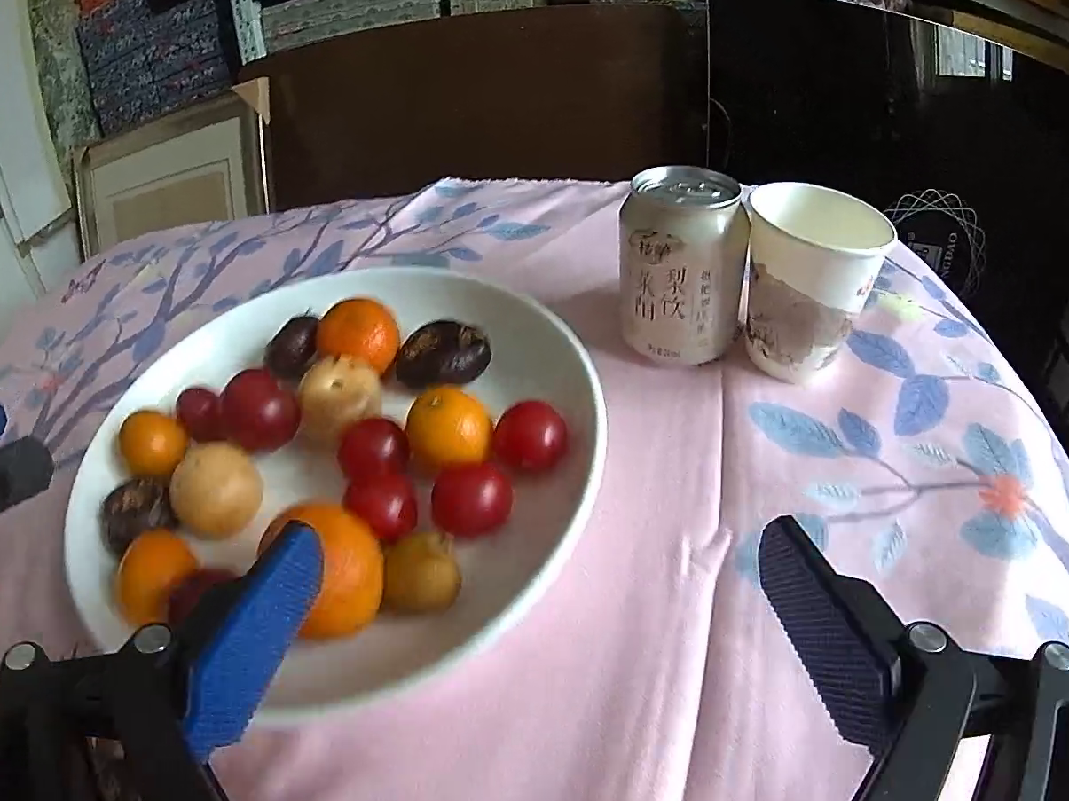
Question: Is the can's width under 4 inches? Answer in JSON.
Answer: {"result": true}

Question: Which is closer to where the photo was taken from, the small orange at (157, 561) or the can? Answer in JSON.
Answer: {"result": "small orange"}

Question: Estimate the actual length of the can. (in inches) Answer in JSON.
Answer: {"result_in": 3.9}

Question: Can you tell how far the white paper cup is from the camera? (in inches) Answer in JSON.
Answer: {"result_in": 9.0}

